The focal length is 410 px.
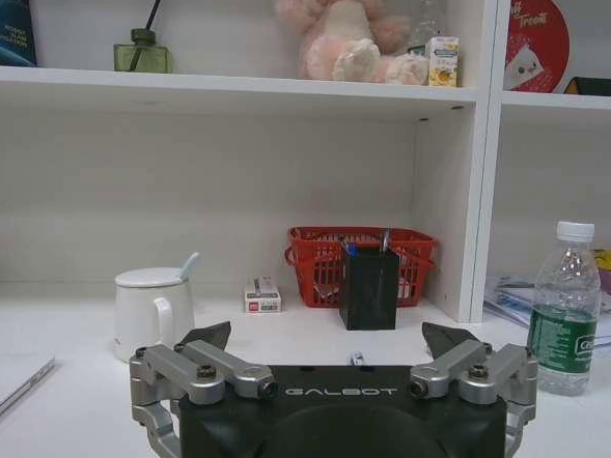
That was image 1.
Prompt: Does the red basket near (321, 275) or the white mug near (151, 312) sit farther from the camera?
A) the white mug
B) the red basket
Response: B

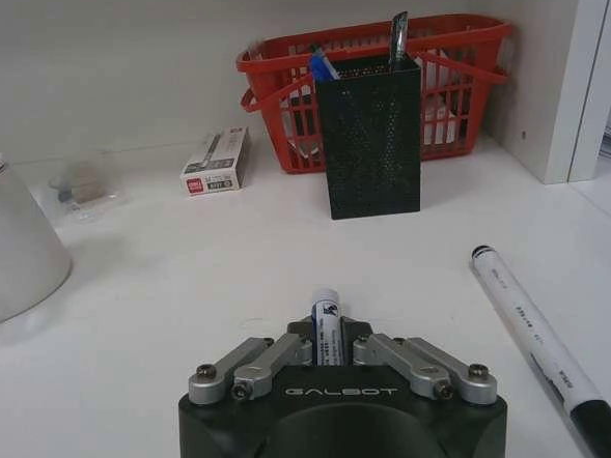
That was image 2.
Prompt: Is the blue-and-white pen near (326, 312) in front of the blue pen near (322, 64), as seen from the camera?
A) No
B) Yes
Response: B

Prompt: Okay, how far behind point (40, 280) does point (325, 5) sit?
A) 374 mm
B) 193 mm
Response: B

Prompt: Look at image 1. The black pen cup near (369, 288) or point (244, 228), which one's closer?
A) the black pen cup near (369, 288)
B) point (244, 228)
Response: A

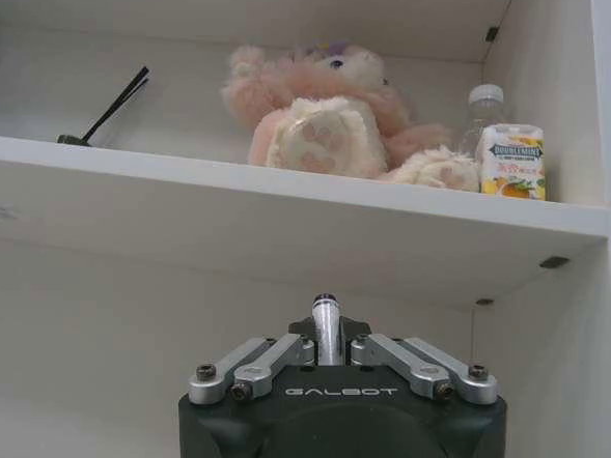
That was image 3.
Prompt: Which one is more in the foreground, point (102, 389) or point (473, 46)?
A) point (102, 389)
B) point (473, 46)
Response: A

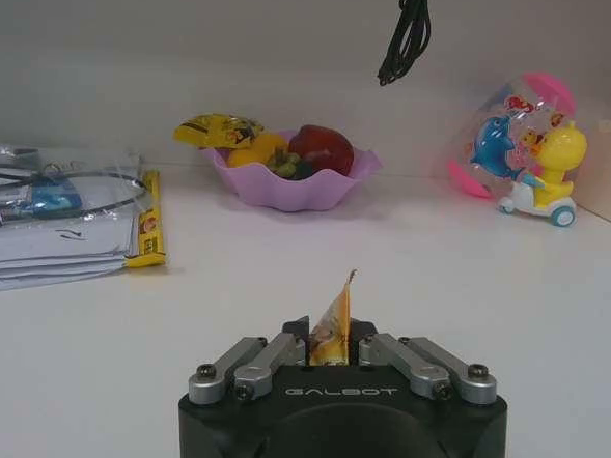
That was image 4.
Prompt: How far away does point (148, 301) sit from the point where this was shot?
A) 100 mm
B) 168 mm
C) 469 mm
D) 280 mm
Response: D

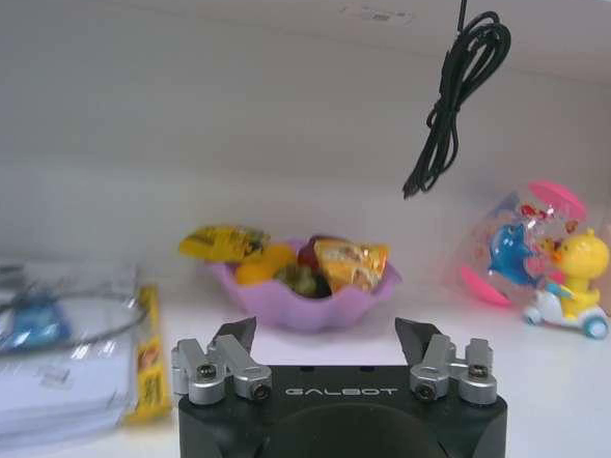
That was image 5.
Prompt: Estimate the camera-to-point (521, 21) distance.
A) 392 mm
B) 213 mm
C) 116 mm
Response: A

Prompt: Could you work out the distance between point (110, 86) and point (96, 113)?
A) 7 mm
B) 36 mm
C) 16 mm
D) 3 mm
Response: B

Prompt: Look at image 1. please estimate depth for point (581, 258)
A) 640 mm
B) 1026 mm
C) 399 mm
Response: C

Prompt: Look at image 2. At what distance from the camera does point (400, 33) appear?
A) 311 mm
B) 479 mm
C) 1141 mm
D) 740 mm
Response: A

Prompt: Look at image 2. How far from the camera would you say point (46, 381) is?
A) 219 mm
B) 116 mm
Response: A

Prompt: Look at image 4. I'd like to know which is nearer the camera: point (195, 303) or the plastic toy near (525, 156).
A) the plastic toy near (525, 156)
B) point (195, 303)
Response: B

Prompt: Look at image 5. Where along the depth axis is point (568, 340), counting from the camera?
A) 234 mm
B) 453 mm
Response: B

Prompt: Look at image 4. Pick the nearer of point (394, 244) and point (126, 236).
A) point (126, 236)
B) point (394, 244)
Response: A

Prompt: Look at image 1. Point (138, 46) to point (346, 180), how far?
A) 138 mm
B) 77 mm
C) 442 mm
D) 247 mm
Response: C

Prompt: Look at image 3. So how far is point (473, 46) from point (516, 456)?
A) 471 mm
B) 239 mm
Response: A

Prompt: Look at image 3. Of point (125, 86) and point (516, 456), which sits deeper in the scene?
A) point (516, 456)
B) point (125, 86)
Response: B

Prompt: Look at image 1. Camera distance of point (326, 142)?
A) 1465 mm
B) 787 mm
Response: B

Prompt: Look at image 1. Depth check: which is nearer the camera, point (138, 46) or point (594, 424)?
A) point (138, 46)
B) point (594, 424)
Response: B

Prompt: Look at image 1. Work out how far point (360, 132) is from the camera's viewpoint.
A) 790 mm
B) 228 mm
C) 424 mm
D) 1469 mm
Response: A

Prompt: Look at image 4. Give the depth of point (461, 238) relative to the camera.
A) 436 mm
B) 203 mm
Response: A

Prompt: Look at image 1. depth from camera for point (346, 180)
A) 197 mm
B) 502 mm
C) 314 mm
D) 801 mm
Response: D

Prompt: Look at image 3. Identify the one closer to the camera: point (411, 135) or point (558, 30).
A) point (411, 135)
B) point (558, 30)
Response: B

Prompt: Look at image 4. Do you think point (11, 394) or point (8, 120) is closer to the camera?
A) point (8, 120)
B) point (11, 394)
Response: B

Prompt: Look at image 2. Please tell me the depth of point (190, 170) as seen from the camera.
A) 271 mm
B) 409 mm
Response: B

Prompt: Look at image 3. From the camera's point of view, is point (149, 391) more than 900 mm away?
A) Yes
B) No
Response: B

